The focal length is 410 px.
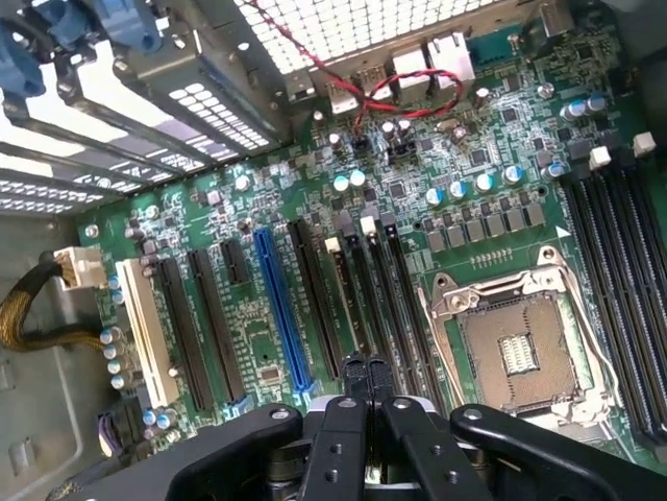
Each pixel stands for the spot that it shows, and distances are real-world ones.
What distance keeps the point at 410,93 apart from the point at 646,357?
7.02 inches

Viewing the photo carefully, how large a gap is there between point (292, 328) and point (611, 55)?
8.61 inches

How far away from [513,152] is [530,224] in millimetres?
40

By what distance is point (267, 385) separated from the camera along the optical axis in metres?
0.238

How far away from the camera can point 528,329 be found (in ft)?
0.702

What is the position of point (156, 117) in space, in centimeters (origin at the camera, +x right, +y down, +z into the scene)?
(-6.9, -5.4, 16.0)

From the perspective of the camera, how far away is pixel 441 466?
0.259 feet

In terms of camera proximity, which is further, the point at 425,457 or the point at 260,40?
the point at 260,40

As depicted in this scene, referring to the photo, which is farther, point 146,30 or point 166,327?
point 166,327

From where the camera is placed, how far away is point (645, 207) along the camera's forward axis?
0.668ft

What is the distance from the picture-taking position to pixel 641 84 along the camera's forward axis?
200mm

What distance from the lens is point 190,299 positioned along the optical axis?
0.799 ft

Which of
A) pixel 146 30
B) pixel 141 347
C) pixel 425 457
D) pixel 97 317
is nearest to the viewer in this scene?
pixel 425 457

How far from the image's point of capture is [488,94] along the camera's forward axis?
206 millimetres

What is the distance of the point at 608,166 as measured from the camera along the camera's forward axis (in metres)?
0.195

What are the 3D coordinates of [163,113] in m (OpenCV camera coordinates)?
(-0.065, -0.055, 0.157)

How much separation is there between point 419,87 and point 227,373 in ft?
0.600

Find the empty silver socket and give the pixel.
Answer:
(521, 350)
